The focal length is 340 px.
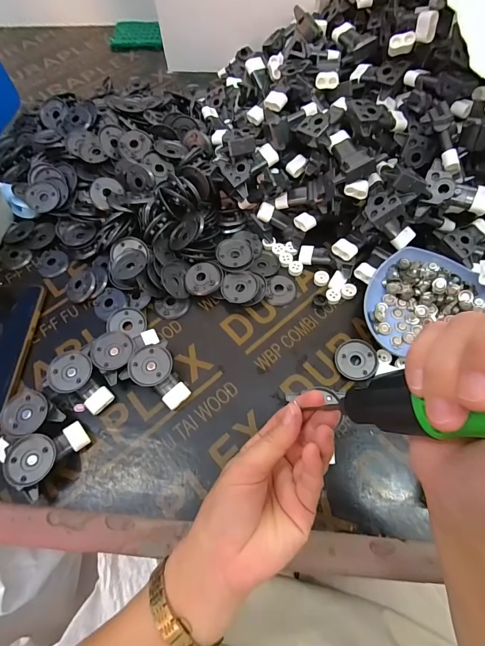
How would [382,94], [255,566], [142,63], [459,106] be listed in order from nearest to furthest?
[255,566]
[459,106]
[382,94]
[142,63]

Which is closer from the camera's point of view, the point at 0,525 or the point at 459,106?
the point at 0,525

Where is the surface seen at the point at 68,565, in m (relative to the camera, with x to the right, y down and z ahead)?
(-0.297, 0.415, 0.587)

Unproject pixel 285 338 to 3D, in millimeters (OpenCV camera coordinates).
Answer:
(48, 18, 383)

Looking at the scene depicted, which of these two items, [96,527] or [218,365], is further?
[218,365]

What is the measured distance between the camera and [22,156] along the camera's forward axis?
49.1cm

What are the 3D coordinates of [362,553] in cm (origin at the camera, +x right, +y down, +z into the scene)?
(9.8, 18.9, 28.1)

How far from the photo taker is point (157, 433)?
338mm

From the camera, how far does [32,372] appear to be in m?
0.37

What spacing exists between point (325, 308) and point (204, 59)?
54.2 cm

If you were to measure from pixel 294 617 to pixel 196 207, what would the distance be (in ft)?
1.66

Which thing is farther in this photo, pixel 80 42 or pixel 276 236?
pixel 80 42

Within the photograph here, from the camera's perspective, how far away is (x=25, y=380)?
36.9 centimetres

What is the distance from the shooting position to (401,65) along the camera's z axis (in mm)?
382

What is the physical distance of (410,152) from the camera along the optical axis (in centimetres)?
37.1

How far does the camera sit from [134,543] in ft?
0.95

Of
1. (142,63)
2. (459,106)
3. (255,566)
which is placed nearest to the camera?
(255,566)

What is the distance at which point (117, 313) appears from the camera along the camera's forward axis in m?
0.39

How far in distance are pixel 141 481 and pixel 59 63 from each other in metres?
0.79

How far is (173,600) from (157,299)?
282mm

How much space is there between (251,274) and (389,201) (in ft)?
0.53

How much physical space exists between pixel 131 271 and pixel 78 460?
0.20 metres

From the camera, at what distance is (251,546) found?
0.708 ft
